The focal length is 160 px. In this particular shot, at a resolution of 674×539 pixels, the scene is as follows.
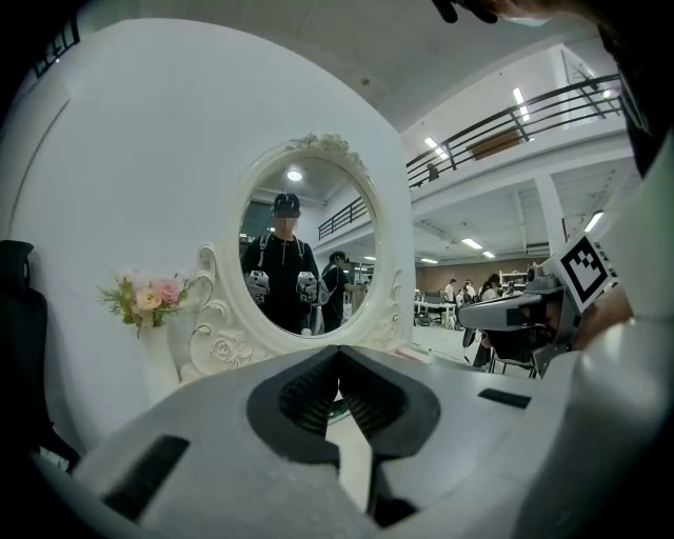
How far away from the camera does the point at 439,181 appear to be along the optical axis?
7.758 ft

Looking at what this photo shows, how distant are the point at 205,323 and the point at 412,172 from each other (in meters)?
4.700

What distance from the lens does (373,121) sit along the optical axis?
666 millimetres

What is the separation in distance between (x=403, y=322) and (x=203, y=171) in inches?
33.19

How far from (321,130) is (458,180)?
8.774 feet

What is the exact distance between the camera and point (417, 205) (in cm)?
302.1

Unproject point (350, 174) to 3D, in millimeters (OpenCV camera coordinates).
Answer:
(48, -348, 536)

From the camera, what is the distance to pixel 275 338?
352 millimetres

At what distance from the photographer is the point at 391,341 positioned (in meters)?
0.540

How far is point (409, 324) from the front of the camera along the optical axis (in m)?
0.640

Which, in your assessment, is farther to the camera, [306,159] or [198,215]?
[306,159]

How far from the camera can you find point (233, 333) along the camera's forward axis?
31.4 cm

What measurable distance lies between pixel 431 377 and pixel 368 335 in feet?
1.562

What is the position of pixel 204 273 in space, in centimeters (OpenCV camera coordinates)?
(-29.2, 1.1, 29.3)

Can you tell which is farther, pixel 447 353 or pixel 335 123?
pixel 447 353

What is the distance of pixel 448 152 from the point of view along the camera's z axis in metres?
2.350

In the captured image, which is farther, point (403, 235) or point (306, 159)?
point (403, 235)

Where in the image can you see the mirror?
(300, 252)
